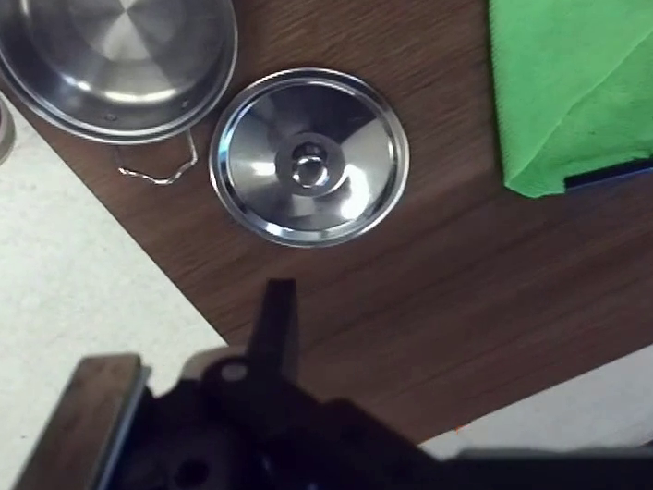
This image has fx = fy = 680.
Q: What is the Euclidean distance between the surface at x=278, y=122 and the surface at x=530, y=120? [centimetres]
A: 11.8
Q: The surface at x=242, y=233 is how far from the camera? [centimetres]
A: 35.6
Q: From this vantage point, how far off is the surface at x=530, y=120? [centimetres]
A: 30.9
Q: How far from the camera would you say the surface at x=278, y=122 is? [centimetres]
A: 31.7
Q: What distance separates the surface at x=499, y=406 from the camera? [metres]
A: 0.423
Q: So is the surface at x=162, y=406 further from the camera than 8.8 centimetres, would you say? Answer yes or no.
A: Yes
